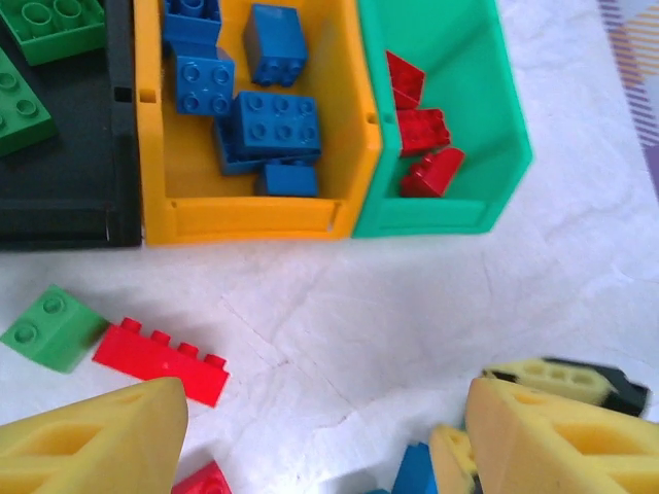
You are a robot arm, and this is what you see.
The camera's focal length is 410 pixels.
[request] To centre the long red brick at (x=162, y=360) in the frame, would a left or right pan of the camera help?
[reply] left
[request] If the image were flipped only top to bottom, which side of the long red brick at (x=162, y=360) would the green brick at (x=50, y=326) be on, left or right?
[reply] left
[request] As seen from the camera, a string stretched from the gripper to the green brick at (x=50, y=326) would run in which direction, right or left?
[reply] left
